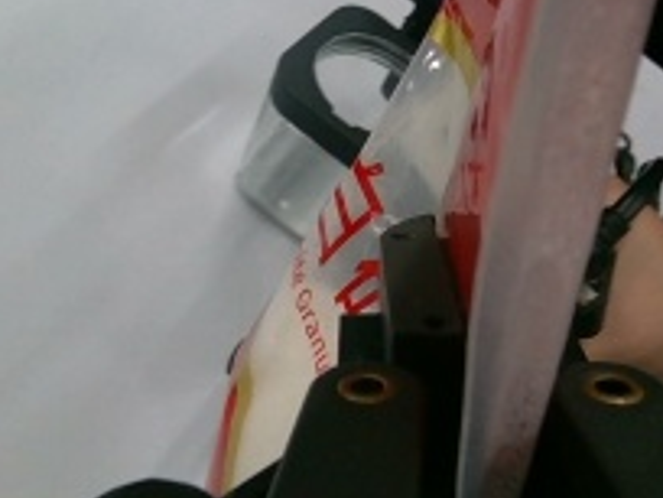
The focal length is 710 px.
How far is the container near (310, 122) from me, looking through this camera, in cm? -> 28.4 centimetres.
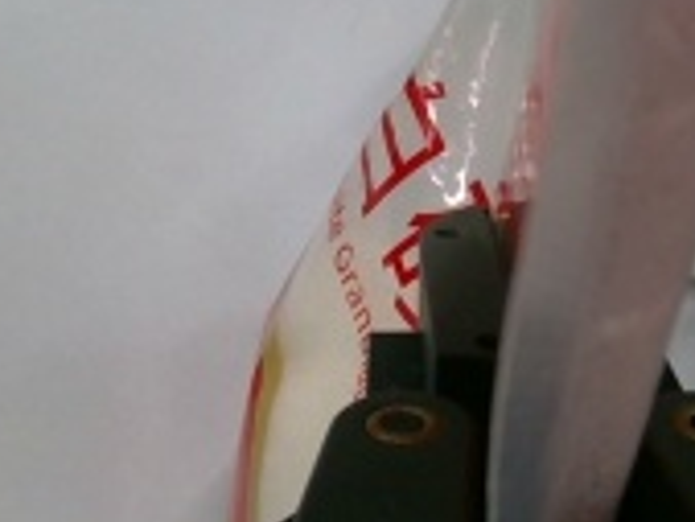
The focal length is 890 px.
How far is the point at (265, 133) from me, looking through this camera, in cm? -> 26.7 centimetres.
